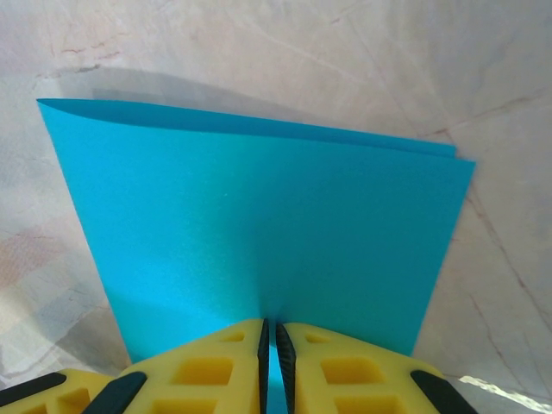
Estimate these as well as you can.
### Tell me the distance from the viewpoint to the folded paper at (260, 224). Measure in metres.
0.076 m

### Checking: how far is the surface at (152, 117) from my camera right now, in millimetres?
77 mm

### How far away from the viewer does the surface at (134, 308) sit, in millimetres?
120 mm

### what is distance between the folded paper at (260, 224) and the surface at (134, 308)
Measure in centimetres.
7.1 cm

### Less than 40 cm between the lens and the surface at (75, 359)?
yes

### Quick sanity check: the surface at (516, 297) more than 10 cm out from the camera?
no

